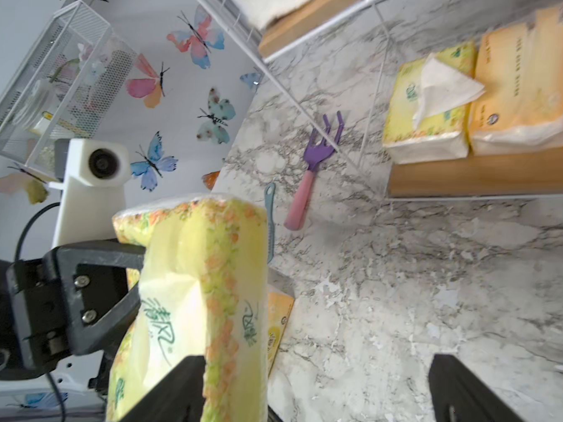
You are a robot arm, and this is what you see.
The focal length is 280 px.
How far does the pale yellow tissue pack at <201, 234> lie from the point of view of this shot? I need it in cm. Leave out the unit.
12.3
how much up/down does the arm need to go, in the end effector's frame, to face the pale yellow tissue pack at <201, 234> straight on
I need it in cm.
2.6 up
Relative to my fingertips, how far to the side is the pale yellow tissue pack at <201, 234>? I need it in cm.
4.9 left
